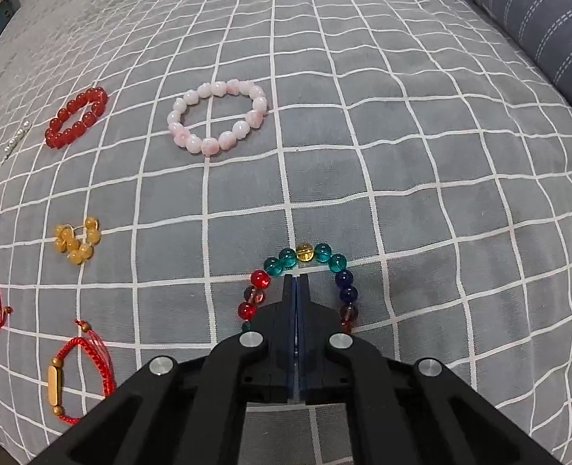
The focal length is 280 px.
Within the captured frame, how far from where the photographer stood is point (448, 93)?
178 millimetres

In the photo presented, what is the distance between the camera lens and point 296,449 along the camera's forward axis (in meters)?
0.12

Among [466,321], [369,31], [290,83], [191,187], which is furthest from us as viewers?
[369,31]

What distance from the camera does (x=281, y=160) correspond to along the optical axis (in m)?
0.17

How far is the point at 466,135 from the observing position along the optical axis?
0.16 meters

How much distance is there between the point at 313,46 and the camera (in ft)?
0.71

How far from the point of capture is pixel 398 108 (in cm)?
18.0

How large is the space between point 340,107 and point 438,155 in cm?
7.7

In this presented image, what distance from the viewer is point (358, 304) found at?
146 mm

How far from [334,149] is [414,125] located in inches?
2.45

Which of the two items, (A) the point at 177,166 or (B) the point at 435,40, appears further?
(B) the point at 435,40

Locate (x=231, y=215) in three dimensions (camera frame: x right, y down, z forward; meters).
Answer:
(-0.032, -0.010, 0.164)

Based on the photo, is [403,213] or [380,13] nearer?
[403,213]

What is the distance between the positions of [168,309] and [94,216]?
3.56 inches

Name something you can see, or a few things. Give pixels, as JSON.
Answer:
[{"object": "multicolored glass bracelet", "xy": [304, 256]}]

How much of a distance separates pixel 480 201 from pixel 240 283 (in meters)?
0.16

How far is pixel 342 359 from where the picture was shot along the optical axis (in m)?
0.07

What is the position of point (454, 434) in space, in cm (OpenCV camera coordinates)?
(3.5, 4.4, 4.1)
